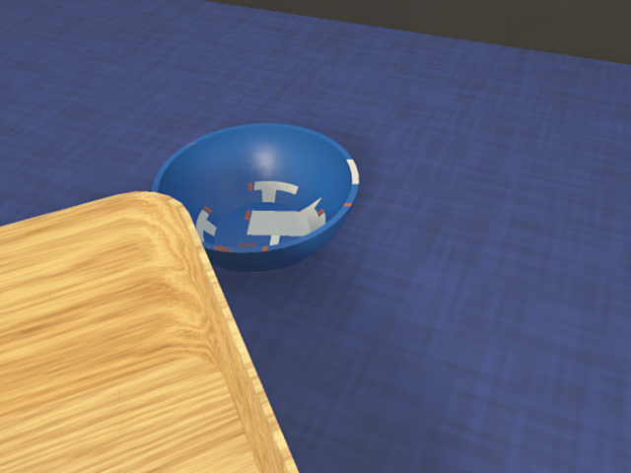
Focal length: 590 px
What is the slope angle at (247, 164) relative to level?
approximately 57 degrees
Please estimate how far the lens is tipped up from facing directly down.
approximately 47 degrees
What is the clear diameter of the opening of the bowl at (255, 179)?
approximately 7.8 cm
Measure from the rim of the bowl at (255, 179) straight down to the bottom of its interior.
approximately 2.9 cm
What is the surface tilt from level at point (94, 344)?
approximately 90 degrees
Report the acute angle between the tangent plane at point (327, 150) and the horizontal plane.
approximately 77 degrees
